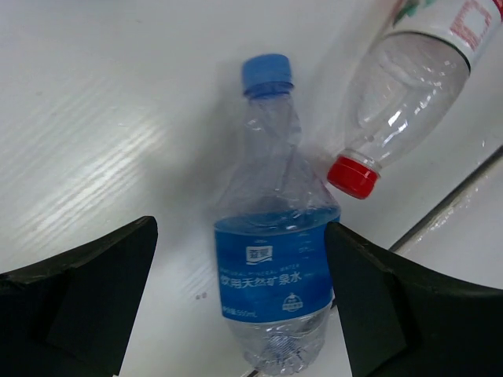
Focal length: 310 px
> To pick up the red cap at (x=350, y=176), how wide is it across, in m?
0.021 m.
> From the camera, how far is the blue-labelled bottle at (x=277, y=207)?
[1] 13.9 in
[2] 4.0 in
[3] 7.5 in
3
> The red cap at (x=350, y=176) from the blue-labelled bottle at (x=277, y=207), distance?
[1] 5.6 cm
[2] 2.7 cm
1
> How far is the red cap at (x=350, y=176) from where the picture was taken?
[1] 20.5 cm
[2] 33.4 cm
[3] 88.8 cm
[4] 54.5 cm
1
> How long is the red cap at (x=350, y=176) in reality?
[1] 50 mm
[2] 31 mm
2
